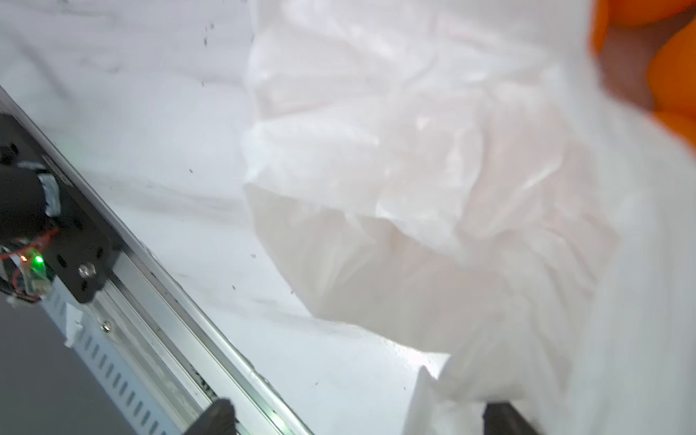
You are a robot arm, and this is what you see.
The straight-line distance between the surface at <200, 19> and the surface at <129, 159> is 12.4 centimeters.
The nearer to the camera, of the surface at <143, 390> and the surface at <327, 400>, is the surface at <327, 400>.
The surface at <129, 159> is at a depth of 30.7 centimeters.
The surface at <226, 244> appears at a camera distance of 27.3 centimeters.
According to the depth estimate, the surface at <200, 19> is 27.3 centimeters from the camera.
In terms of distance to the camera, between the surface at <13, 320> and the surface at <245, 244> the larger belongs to the surface at <13, 320>.
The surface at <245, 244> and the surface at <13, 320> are 31.1 centimeters apart.
